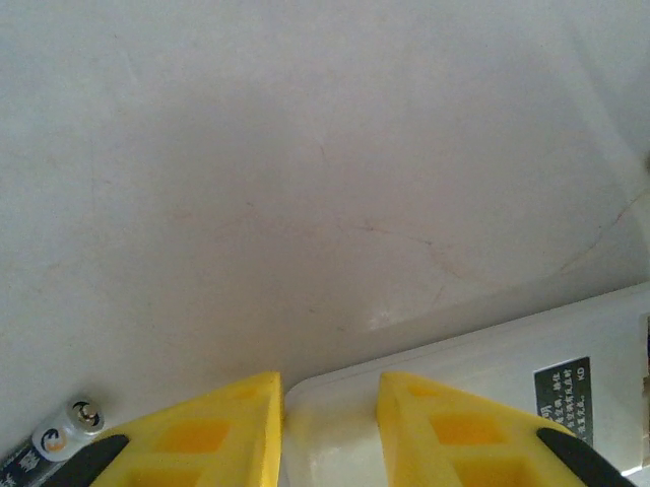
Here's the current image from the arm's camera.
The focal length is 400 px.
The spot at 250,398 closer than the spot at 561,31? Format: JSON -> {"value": true}
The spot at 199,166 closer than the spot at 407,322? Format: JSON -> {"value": true}
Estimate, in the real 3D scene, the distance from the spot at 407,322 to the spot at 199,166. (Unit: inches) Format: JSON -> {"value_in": 2.6}
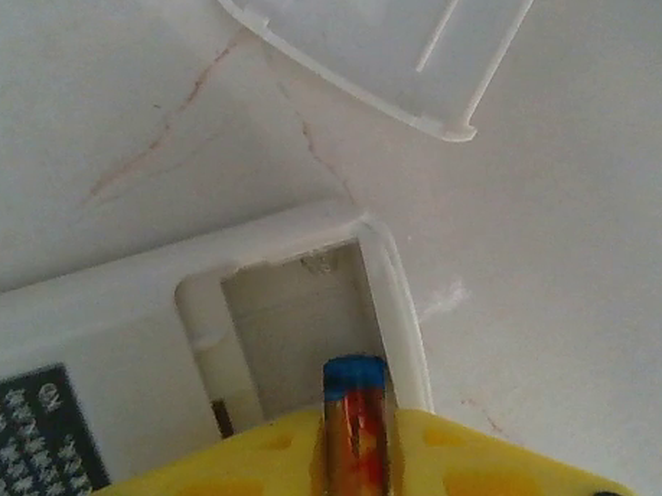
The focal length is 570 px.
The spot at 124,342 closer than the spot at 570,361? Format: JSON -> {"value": true}
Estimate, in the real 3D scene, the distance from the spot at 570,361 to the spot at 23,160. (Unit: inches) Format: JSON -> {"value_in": 4.3}
